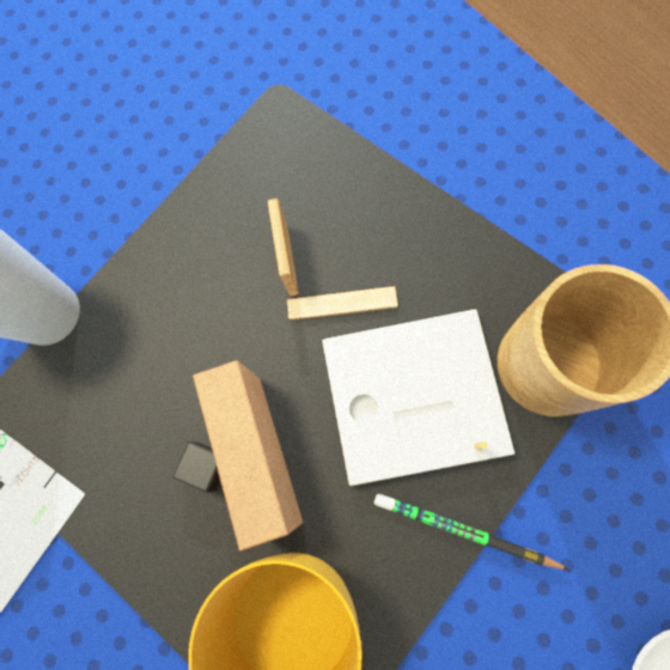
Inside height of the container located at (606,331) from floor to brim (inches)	3.8in
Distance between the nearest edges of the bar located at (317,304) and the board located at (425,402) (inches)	0.7in
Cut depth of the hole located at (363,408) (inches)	0.3in
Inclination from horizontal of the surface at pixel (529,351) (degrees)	90 degrees
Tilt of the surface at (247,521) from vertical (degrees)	90 degrees
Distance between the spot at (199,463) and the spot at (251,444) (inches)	2.6in
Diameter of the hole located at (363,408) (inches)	0.8in
